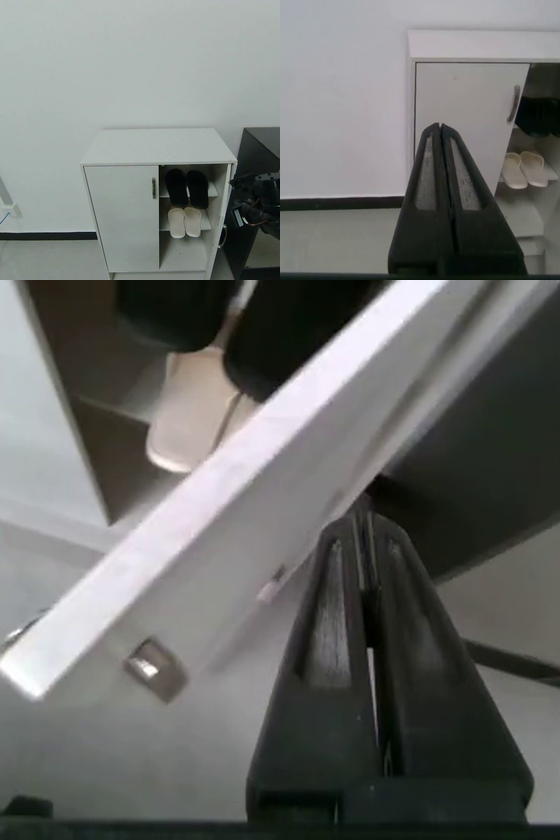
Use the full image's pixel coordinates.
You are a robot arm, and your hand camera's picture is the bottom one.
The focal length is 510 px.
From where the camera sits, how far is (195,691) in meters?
0.971

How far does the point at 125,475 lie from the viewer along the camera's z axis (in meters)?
0.865

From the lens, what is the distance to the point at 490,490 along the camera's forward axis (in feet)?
1.934

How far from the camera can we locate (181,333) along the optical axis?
0.369 m

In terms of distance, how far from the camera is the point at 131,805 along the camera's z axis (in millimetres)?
923

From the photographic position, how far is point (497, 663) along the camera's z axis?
40.76 inches

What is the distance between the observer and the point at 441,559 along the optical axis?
674 mm

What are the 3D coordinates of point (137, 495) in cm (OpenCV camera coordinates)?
(-23.1, -10.7, 85.6)

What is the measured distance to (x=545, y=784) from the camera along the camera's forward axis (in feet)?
3.464

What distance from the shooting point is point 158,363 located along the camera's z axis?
642 millimetres
